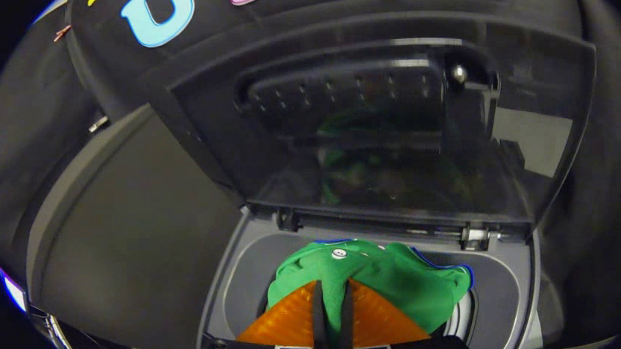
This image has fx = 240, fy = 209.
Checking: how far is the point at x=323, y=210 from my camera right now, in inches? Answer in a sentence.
The point at x=323, y=210 has a depth from the camera of 10.8 inches.
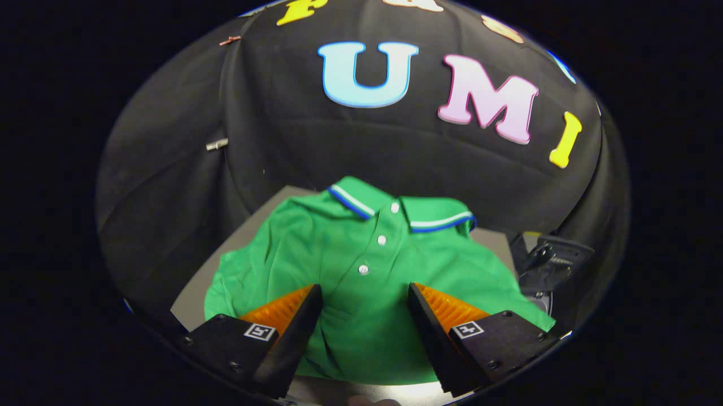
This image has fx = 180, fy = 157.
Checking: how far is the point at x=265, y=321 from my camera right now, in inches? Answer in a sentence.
The point at x=265, y=321 has a depth from the camera of 3.0 inches.
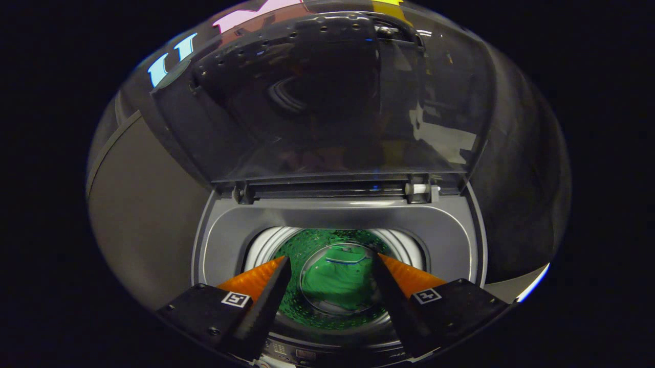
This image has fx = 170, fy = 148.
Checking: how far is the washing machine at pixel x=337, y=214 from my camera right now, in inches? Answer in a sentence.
The washing machine at pixel x=337, y=214 has a depth from the camera of 7.8 inches.
